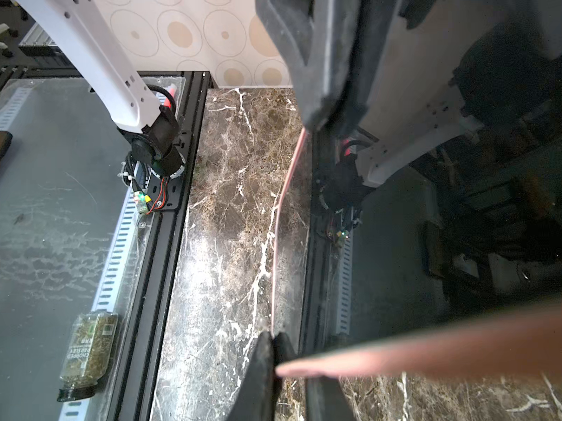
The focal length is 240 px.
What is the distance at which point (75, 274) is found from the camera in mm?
445

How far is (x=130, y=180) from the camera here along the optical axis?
0.523m

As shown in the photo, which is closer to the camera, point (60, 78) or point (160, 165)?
point (160, 165)

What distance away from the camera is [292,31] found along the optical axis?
74mm

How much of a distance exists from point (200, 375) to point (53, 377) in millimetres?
225

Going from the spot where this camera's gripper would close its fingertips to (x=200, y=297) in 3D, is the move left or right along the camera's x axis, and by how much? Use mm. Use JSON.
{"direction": "left", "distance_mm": 146}

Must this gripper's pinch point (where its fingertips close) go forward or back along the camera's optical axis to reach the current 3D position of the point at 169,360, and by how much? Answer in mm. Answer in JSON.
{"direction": "forward", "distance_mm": 294}

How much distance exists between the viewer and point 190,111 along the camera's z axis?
2.000 feet

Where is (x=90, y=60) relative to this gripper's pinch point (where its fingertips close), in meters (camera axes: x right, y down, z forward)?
(-0.237, -0.223, 0.205)

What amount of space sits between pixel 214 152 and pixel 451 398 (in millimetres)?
614

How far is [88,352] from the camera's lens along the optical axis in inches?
14.03

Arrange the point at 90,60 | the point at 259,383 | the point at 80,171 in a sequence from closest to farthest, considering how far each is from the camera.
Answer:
the point at 259,383 < the point at 90,60 < the point at 80,171

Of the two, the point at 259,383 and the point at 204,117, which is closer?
the point at 259,383

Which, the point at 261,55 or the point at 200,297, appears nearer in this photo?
the point at 200,297

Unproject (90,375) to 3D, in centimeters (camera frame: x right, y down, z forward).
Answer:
(-27.6, 22.4, 35.6)

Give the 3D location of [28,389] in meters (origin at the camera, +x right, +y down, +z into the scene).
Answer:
(-0.381, 0.255, 0.377)

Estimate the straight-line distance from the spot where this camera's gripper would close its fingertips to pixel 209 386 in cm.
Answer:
36.4

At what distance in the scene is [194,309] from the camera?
419 mm

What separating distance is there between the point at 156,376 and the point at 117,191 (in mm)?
346

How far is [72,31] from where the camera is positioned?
0.274m

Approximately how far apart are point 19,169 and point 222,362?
59.2 cm

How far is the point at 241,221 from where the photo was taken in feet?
1.594

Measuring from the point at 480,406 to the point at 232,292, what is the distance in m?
0.426

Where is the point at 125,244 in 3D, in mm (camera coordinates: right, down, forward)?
(-297, 61, 467)

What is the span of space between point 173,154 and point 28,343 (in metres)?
0.372

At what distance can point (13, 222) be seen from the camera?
1.605 feet

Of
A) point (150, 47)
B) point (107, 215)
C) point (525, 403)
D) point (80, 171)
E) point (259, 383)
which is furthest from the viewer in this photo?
point (150, 47)
